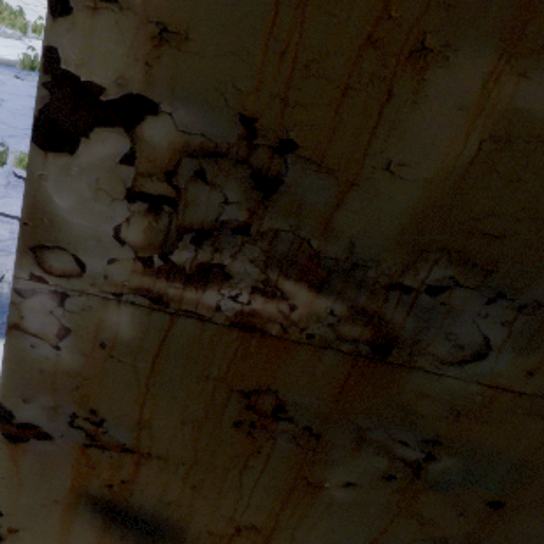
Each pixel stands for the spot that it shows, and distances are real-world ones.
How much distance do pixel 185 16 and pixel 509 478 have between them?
5.66 ft

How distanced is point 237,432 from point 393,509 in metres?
0.64

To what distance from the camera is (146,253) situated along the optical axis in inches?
56.9

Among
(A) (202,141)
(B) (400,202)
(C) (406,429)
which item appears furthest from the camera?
(C) (406,429)

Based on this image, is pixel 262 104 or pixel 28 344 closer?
pixel 262 104

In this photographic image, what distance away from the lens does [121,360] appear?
160 cm

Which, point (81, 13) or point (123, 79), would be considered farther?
point (123, 79)

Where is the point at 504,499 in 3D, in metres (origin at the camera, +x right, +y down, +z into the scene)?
(0.74, 0.75, 2.04)

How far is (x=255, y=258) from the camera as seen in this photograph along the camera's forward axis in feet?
4.90

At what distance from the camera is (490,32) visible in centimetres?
130

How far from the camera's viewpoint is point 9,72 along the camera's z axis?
10.6 m

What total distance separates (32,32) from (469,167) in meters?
16.4

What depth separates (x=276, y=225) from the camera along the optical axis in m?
1.45

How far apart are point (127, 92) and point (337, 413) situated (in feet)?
3.70

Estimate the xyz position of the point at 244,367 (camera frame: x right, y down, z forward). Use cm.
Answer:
(-9, 28, 166)

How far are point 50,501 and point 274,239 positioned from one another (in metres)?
1.23

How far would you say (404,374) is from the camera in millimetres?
1736

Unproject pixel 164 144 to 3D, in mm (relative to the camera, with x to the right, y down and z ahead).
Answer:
(-263, -305, 1314)

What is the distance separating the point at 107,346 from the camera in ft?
5.16

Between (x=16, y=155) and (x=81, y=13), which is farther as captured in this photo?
(x=16, y=155)

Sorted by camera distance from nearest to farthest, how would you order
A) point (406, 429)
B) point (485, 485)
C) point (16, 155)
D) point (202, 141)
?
1. point (202, 141)
2. point (406, 429)
3. point (485, 485)
4. point (16, 155)

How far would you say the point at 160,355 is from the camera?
5.28 ft

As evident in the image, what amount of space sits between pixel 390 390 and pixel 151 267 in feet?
2.64
